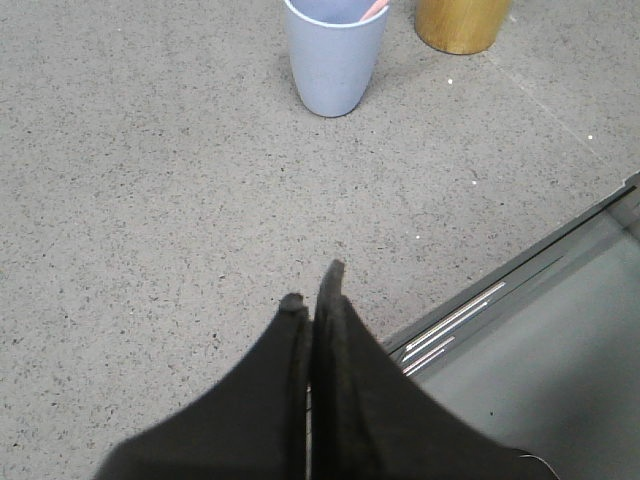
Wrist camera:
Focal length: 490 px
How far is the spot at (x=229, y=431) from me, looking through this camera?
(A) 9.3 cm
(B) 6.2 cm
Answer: B
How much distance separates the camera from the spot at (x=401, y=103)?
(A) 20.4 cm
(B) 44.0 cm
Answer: B
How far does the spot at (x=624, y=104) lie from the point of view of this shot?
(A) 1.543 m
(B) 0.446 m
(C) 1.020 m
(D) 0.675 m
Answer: B
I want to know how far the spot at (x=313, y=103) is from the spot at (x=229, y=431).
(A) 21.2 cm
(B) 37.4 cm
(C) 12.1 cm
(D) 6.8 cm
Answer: B
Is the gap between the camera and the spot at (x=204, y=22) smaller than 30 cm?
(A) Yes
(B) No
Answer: B
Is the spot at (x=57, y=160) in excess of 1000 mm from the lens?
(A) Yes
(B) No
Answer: B
